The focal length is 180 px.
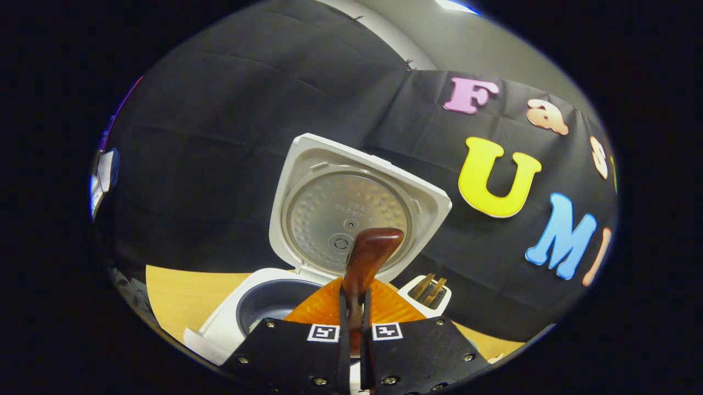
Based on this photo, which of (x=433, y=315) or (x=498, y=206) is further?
(x=498, y=206)

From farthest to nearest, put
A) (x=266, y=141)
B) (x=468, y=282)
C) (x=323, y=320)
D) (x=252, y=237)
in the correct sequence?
(x=252, y=237), (x=266, y=141), (x=468, y=282), (x=323, y=320)

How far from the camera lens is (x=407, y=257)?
0.835 ft

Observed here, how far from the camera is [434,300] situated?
12.32 inches

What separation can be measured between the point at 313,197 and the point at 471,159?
65.3 centimetres

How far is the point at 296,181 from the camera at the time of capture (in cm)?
22.9

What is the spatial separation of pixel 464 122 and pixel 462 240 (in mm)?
577

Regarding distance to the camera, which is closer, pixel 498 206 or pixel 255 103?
pixel 498 206

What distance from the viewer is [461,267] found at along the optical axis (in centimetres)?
52.6

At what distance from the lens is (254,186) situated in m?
0.849

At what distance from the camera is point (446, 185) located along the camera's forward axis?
24.85 inches

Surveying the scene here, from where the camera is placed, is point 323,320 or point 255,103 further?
point 255,103

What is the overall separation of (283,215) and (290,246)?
0.063 m

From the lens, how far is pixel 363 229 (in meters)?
0.256

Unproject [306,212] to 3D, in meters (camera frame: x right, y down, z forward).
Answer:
(-0.066, 0.020, 0.248)

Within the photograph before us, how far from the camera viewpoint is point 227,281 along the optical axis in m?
0.444

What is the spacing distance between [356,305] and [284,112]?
0.943 m

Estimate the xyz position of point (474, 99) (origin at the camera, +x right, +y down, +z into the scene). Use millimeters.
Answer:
(602, -568, 573)

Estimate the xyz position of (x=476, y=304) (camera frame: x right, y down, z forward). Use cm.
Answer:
(47.2, 45.5, 42.8)

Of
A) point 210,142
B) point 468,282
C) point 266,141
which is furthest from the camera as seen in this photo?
point 266,141

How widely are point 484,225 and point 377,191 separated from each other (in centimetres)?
54.3

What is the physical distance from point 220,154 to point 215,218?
0.373 meters

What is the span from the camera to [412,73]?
0.802m
